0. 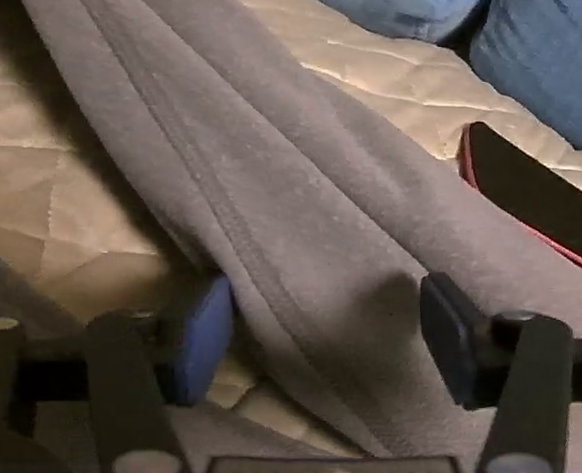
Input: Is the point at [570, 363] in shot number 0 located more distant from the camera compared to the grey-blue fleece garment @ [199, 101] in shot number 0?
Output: no
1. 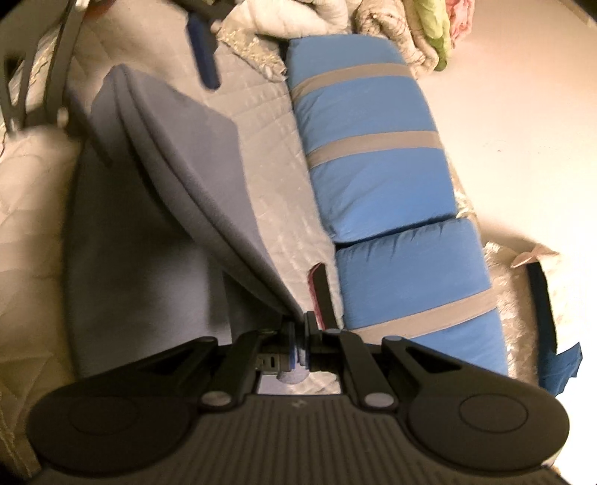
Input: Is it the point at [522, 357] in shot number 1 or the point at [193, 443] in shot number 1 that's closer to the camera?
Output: the point at [193, 443] in shot number 1
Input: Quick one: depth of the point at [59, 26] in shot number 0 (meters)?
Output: ~0.157 m
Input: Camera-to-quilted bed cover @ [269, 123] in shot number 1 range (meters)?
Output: ~0.493 m
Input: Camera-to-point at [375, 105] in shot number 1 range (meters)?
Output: ~0.539 m
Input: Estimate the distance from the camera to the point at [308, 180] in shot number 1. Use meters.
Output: ~0.567 m
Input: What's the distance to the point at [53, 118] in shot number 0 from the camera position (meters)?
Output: ~0.223 m
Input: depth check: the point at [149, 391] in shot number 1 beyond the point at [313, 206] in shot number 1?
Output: no
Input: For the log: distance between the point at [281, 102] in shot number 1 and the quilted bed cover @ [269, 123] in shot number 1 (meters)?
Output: ~0.129 m
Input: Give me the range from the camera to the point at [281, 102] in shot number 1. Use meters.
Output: ~0.575 m
